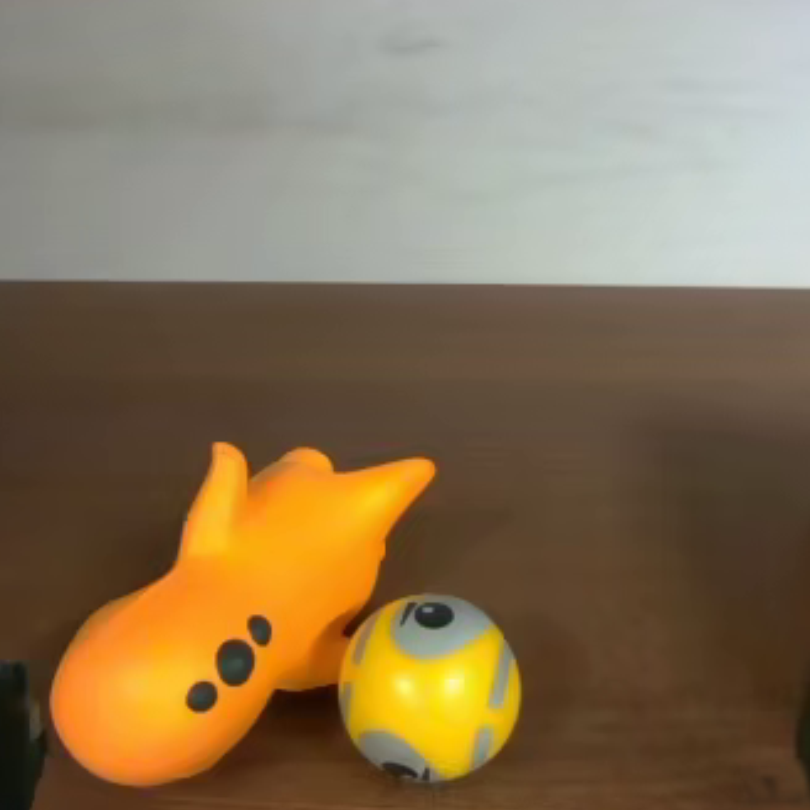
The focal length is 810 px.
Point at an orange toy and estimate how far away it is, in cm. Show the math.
Position in the image: (223, 635)
Edge pixels: (114, 782), (339, 475)
Size in the image = √((339 - 114)² + (782 - 475)²) = 381 px
Physical size ≈ 12.6 cm
Distance from the camera = focal length · physical size / size in the image = 810 · 12.6 / 381 = 26.8 cm
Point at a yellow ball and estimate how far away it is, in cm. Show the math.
Position in the image: (428, 685)
Edge pixels: (429, 596), (429, 781)
Size in the image = 781 - 596 = 185 px
Physical size ≈ 5.5 cm
Distance from the camera = focal length · physical size / size in the image = 810 · 5.5 / 185 = 24.1 cm
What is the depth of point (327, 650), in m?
0.282
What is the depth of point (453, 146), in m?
0.566
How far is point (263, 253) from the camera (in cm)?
61.3
